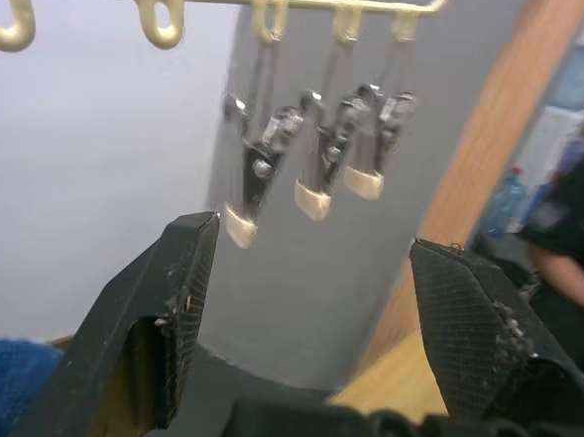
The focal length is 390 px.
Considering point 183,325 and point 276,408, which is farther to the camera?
point 183,325

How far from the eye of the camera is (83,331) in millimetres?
61

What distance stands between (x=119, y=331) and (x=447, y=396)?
0.207 feet

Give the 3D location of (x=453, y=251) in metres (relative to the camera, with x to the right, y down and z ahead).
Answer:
(0.037, 0.008, 0.091)

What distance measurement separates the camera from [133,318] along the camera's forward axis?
0.062m

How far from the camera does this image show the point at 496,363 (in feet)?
0.220

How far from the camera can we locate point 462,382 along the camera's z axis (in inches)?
2.93

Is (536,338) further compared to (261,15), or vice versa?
(261,15)

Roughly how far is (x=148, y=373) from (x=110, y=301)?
14 millimetres

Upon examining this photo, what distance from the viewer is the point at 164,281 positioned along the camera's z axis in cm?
6.8

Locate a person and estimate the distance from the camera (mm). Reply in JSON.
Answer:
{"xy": [567, 218], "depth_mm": 833}

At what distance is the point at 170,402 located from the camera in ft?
0.227

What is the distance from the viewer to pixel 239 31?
2.398 feet

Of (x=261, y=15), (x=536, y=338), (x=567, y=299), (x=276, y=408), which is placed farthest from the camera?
(x=567, y=299)

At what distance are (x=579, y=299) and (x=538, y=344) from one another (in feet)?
3.164

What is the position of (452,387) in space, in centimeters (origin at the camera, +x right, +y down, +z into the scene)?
(3.1, 3.3, 7.7)

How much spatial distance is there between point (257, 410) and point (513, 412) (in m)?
0.048

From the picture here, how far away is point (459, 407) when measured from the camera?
0.244ft
